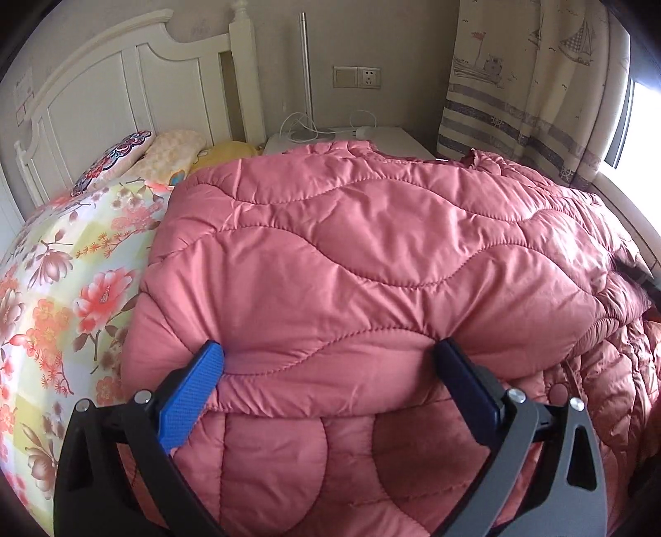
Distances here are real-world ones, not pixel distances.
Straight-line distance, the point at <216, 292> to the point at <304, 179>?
3.4 inches.
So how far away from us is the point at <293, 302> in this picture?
4.3 inches.
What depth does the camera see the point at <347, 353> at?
4.0 inches.
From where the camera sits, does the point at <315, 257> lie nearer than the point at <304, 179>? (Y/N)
Y.
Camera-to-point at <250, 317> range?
4.2 inches.
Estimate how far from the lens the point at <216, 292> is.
4.5 inches.
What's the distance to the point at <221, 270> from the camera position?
4.6 inches.
